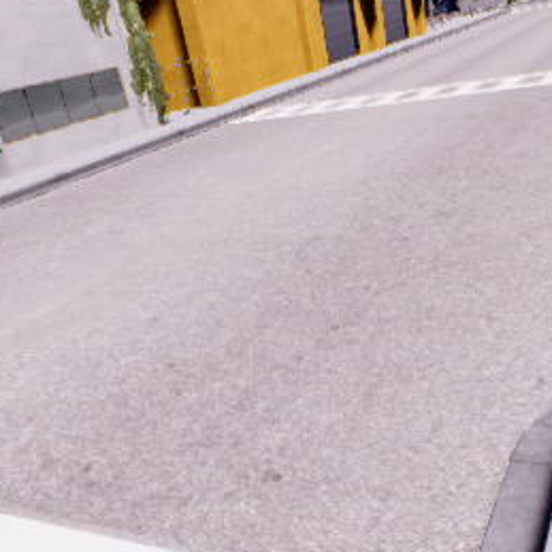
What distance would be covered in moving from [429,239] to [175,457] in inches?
208

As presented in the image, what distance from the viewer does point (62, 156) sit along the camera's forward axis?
24.0m

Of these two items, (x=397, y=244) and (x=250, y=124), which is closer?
(x=397, y=244)

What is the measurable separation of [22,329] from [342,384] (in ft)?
16.9

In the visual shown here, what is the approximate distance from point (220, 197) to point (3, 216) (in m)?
6.24

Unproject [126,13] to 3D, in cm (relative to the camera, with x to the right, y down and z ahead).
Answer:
(-528, -931, 2631)

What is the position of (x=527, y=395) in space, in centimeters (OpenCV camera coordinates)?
(206, 98, 534)

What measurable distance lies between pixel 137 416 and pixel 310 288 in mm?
3049

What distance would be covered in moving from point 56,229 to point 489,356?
1121 centimetres

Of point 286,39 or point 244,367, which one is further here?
point 286,39

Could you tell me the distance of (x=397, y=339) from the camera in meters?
6.78

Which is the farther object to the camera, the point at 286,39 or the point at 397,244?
the point at 286,39

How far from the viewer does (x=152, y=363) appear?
748 centimetres

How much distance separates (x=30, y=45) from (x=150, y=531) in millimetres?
21427

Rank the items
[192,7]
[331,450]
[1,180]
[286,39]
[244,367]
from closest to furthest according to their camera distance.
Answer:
[331,450] → [244,367] → [1,180] → [192,7] → [286,39]

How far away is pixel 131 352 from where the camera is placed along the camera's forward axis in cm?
788

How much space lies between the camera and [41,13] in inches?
923

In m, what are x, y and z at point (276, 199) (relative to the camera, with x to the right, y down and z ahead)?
(0.05, -1.43, 13.62)

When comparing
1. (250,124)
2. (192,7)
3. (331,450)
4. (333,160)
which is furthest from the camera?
(192,7)

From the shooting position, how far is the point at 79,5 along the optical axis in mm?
24676

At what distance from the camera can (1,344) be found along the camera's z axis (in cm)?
903

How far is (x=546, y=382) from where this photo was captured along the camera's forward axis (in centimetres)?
546

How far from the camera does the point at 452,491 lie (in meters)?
4.45
